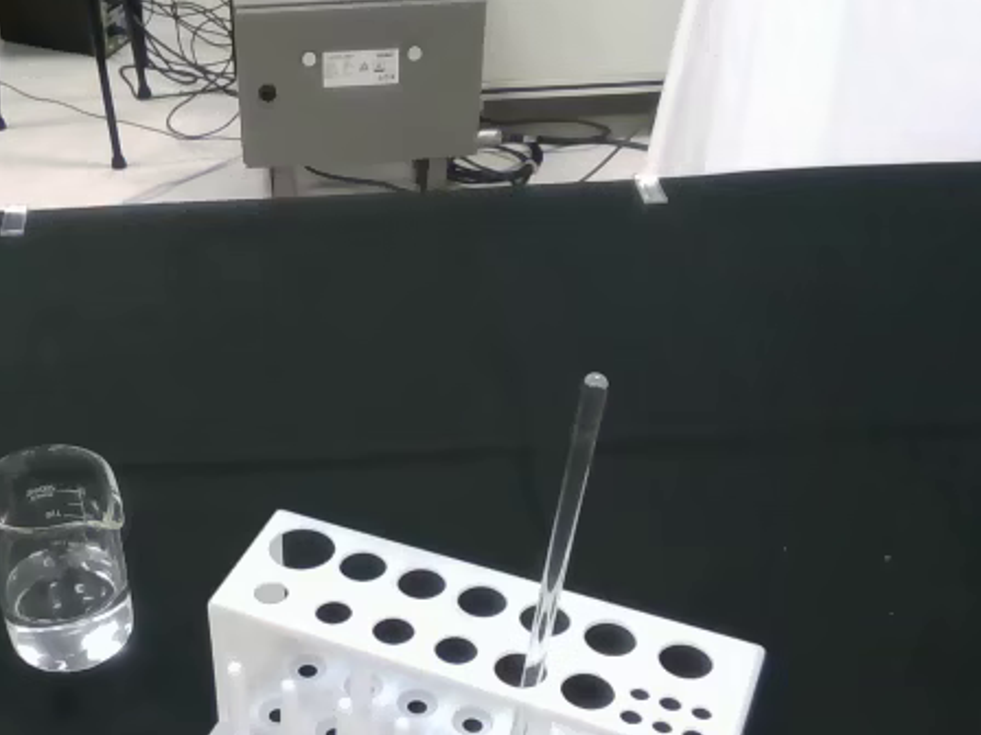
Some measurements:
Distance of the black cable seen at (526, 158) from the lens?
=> 280 centimeters
